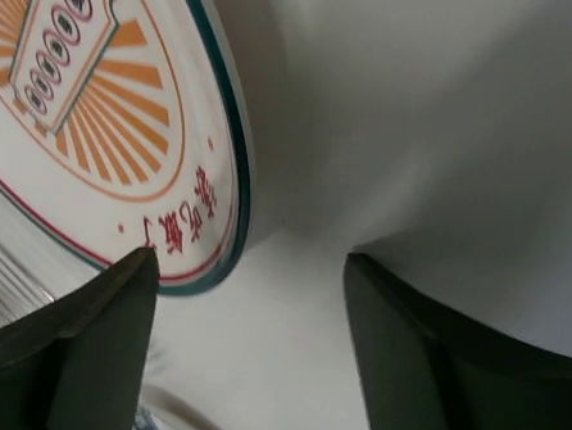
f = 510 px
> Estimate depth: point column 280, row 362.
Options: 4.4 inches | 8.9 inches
8.9 inches
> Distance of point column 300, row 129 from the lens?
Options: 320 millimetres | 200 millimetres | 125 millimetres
125 millimetres
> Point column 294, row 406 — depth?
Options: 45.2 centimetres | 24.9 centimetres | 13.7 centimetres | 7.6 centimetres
24.9 centimetres
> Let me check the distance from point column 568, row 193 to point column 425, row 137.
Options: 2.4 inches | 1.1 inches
1.1 inches
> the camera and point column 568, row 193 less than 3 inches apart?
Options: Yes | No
No
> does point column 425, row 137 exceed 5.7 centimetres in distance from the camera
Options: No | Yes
Yes
